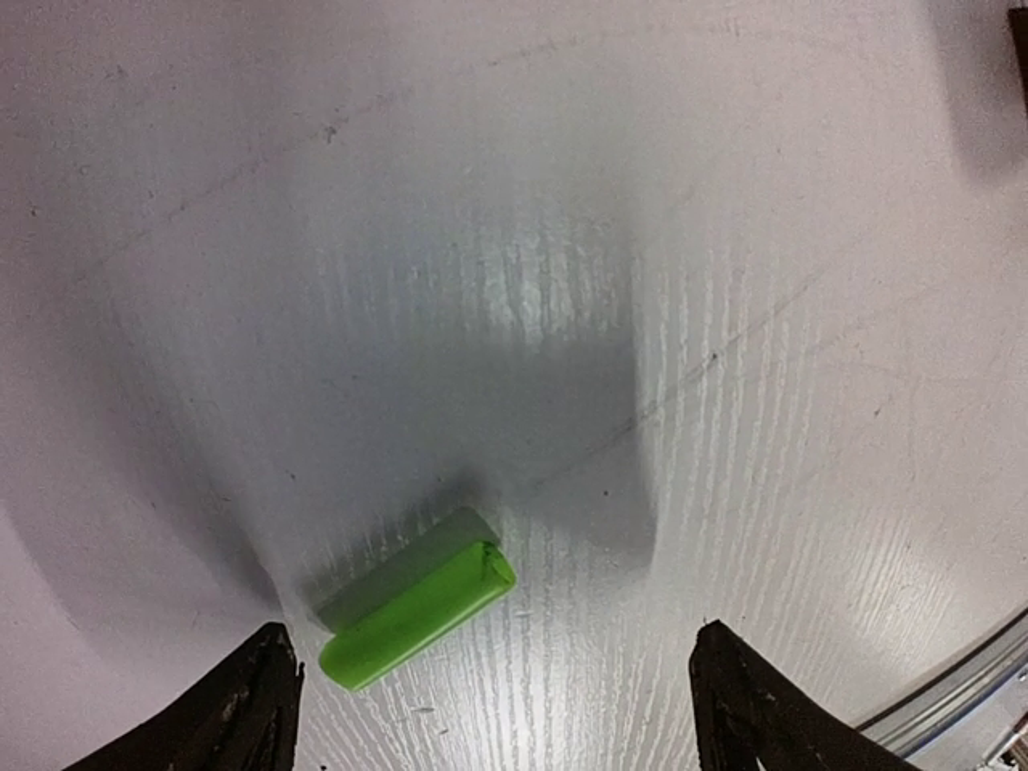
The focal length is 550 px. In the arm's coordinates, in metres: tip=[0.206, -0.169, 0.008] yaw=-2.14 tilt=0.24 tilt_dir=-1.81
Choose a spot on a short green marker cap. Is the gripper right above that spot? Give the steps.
Short green marker cap: pixel (416, 614)
Spot straight below the gripper: (486, 601)
Error right in the image ≈ -0.015 m
Error up in the image ≈ 0.006 m (measured in the arm's xy plane; from this camera angle, the point appears below the landing spot)
Image right, in the arm's axes = (cos(yaw), sin(yaw)) = (cos(-2.14), sin(-2.14)) = (-0.539, -0.842)
Image up, in the arm's axes = (-sin(yaw), cos(yaw)) = (0.842, -0.539)
Move = error right × image right + error up × image up = -0.015 × (-0.539, -0.842) + 0.006 × (0.842, -0.539) = (0.013, 0.009) m
New position = tip + move = (0.206, -0.169) + (0.013, 0.009) = (0.219, -0.160) m
Length of the move = √(0.013² + 0.009²) = 0.016 m
Lined up (within 0.02 m)? 0.016 < 0.02, so yes
